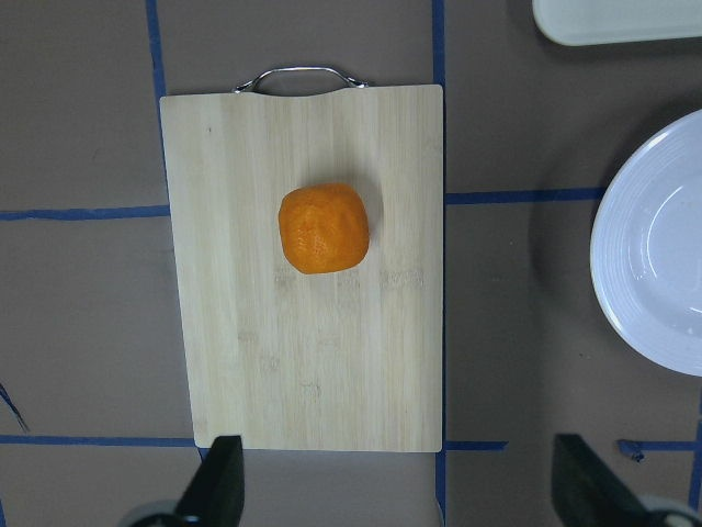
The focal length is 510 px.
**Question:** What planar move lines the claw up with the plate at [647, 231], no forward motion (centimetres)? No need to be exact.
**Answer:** 23cm to the right / 6cm up

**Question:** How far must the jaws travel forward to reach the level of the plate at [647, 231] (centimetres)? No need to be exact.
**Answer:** 27cm

